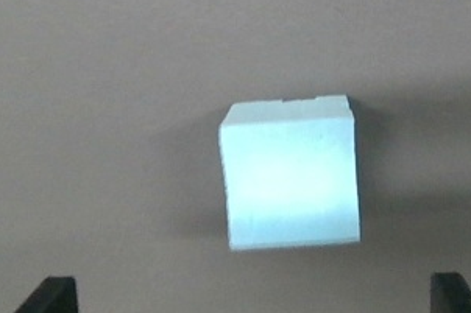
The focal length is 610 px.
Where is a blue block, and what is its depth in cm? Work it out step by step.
Location: (287, 175)
Opposite edges: (223, 178), (358, 168)
Size in the image = √((358 - 223)² + (178 - 168)²) = 135 px
True size ≈ 6.1 cm
Depth = focal length · true size / size in the image = 610 · 6.1 / 135 = 27.6 cm
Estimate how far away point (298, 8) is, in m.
0.318
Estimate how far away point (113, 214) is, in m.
0.335
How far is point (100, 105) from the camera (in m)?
0.326
